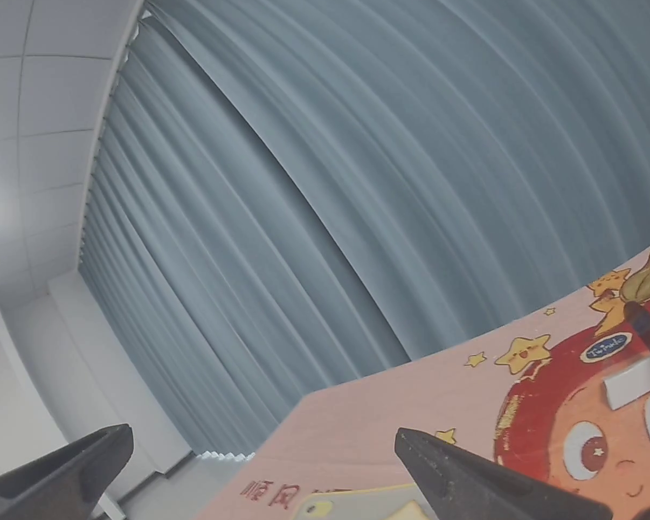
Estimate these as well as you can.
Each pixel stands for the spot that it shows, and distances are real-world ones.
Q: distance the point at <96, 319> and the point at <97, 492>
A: 3.787 m
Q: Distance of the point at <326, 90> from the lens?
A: 0.971 m
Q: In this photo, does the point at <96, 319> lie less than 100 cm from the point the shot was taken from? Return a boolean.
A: false
